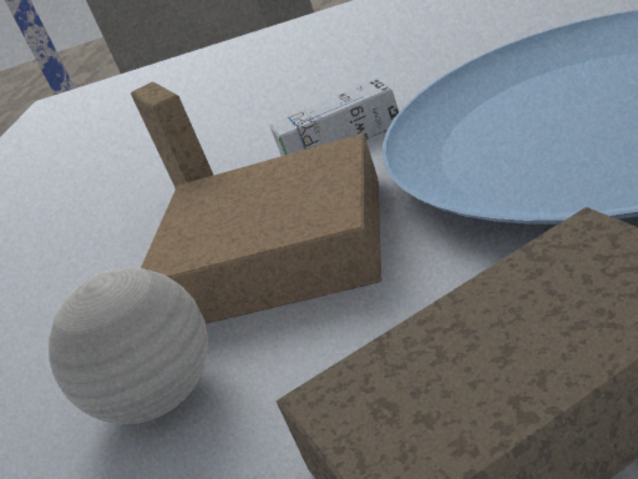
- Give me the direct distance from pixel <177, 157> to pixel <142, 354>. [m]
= 0.127
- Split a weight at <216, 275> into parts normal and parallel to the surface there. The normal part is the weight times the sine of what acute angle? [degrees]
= 0
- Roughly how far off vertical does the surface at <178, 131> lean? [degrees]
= 0
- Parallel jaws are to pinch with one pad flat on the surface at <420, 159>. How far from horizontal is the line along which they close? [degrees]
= 66
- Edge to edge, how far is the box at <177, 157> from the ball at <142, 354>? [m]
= 0.088
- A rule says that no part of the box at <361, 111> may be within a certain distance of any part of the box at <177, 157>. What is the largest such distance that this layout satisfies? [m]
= 0.031
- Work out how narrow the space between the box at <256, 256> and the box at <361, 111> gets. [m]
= 0.029
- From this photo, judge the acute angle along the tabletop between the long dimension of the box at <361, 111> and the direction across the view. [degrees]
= 16
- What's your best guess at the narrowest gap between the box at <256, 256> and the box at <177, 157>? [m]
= 0.008
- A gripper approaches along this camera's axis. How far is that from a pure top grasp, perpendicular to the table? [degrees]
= 61
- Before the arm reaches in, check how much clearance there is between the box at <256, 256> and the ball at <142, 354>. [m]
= 0.011
